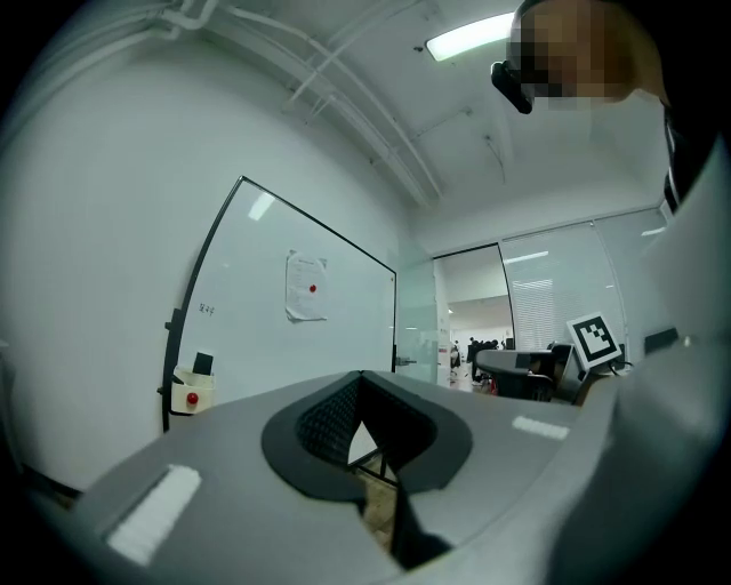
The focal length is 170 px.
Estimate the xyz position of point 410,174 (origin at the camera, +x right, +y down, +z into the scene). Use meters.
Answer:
(0.656, -1.659, 2.164)

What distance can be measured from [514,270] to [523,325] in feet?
2.059

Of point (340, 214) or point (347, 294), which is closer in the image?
point (347, 294)

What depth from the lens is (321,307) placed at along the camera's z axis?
79.1cm

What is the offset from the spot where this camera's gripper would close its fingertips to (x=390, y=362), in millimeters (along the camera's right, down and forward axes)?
(169, 465, 1042)

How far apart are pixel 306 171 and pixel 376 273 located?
1049 millimetres

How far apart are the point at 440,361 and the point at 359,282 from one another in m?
1.657

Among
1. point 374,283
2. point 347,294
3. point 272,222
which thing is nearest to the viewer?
point 272,222

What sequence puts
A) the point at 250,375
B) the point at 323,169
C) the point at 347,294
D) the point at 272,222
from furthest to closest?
the point at 323,169 → the point at 347,294 → the point at 272,222 → the point at 250,375

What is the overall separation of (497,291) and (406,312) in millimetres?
1613

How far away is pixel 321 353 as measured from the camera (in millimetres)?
746

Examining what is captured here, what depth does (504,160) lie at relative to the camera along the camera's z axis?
1.788 metres

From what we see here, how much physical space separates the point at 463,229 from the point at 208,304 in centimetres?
274.3

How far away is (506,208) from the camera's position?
184.7 cm

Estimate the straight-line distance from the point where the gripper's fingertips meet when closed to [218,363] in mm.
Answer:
605

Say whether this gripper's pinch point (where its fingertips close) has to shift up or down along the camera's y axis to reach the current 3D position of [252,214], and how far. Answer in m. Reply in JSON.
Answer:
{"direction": "up", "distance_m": 0.358}

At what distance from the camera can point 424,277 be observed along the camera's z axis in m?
1.982

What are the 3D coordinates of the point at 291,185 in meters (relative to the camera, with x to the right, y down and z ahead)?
(-0.547, -0.778, 1.118)

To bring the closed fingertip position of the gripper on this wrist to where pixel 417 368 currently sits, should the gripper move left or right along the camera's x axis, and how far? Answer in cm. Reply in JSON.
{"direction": "right", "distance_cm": 48.1}

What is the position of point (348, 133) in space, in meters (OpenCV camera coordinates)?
(-0.210, -2.053, 1.793)

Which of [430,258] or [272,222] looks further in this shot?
[430,258]

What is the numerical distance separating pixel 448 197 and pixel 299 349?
2.981 metres

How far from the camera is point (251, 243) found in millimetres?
581

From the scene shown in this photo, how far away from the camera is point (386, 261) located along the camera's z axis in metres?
1.933

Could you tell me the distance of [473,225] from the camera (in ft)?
6.924

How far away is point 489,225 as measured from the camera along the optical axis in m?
1.963

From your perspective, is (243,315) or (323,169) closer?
(243,315)
